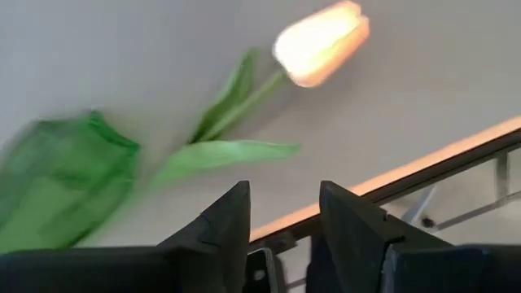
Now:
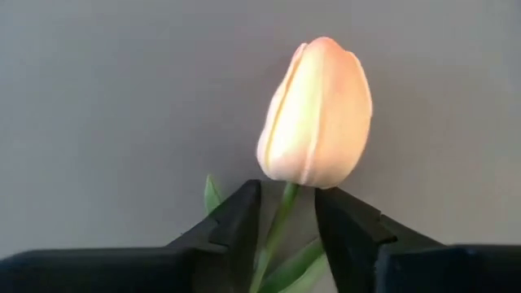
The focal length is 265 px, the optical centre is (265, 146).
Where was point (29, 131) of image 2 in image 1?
out of view
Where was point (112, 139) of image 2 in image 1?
out of view
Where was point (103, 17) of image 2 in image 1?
out of view
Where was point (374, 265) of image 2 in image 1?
on the gripper
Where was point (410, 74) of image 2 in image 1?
out of view
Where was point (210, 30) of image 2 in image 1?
out of view
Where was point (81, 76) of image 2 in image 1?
out of view
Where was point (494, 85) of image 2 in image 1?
out of view
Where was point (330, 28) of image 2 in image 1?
out of view
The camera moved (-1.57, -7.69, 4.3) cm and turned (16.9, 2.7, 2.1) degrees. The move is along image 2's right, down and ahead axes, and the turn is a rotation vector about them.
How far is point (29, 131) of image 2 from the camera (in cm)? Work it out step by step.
Match in image 1: out of view, so can't triangulate
Depth by eye ~ 8.2 cm
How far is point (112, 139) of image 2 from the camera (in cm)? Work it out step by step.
Match in image 1: out of view, so can't triangulate
Depth by eye ~ 8.7 cm
